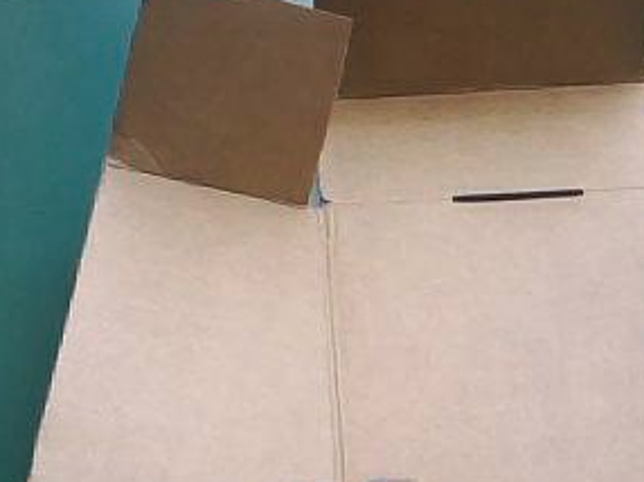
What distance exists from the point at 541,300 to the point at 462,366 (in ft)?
0.168

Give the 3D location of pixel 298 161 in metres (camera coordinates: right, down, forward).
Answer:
(-0.011, -0.036, 0.501)

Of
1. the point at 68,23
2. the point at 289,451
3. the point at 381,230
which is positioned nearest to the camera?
the point at 289,451

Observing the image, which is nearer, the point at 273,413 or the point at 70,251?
the point at 273,413

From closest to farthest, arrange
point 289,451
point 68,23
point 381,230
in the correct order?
point 289,451
point 381,230
point 68,23

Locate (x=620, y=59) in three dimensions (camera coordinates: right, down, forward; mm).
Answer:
(155, -94, 582)

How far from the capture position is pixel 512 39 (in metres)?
0.573

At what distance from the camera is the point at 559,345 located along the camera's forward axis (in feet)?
1.378

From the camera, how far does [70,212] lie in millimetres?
523

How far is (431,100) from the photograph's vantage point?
589mm

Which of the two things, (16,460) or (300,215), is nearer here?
(16,460)

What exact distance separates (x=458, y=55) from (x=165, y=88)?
164 millimetres

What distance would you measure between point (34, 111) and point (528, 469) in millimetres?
358

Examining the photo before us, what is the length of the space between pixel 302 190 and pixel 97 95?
0.564 feet

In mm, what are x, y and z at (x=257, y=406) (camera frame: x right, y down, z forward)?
(-23, 61, 404)

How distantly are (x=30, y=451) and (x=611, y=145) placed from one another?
1.006ft

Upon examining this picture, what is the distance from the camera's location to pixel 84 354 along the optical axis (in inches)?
17.12

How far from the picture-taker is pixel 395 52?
0.575 metres

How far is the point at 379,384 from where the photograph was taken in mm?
410

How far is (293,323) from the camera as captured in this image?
1.453ft

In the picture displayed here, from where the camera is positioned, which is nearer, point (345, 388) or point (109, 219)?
point (345, 388)

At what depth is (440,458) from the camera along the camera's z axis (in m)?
0.377

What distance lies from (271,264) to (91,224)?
0.083m
